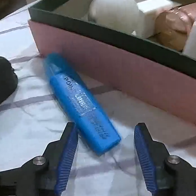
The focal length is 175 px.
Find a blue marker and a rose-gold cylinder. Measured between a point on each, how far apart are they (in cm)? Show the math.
Blue marker: pixel (77, 99), depth ≈ 13.2 cm
Rose-gold cylinder: pixel (179, 23), depth ≈ 15.3 cm
Gap in the image plane ≈ 11.8 cm
Depth gap = 15.3 − 13.2 = 2.1 cm
Straight-line distance = √(gap in the image plane² + depth gap²) = √(11.8² + 2.1²) = 12.0 cm
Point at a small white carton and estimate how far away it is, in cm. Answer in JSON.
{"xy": [153, 11], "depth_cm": 16.8}
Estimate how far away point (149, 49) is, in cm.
10.8
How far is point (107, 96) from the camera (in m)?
0.151
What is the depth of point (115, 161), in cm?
11.5
